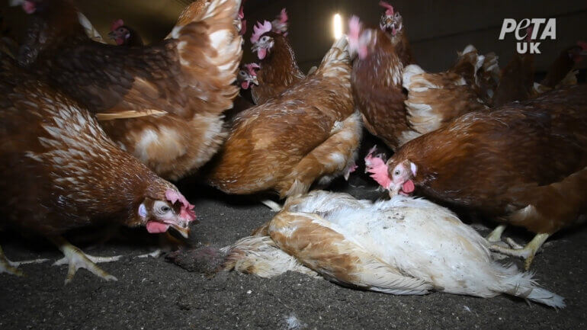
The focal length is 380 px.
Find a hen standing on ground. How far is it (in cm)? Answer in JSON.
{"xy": [293, 135], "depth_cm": 57.8}
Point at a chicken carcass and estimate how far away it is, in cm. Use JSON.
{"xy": [379, 248], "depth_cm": 37.8}
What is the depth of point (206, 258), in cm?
42.4
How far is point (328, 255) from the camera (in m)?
0.38
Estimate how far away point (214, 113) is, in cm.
49.7
